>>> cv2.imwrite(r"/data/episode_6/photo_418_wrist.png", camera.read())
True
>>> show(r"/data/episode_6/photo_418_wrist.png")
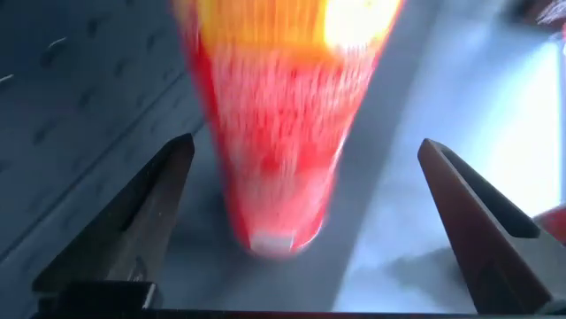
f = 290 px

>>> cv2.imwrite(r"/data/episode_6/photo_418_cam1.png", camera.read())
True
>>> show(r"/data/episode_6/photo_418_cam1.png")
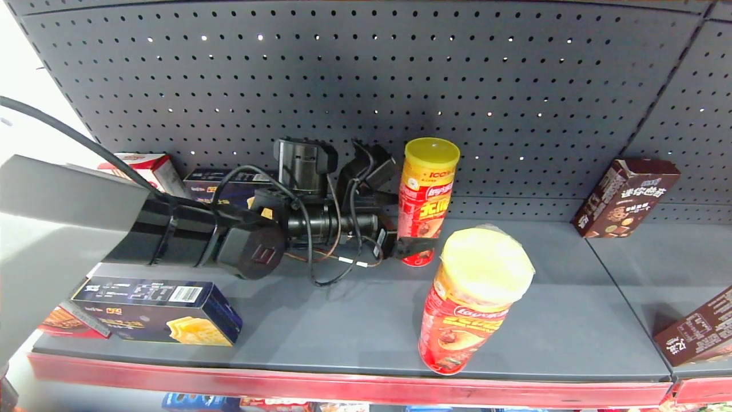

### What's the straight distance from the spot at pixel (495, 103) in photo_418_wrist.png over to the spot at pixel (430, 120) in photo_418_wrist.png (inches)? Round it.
about 3in

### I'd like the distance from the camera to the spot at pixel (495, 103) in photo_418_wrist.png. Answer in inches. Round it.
about 12in

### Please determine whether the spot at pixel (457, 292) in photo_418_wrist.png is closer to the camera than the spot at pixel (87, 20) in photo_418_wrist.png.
no

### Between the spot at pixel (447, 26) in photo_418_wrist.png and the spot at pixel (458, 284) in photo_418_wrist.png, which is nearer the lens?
the spot at pixel (458, 284) in photo_418_wrist.png

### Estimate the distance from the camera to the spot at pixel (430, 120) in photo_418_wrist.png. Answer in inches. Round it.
about 11in

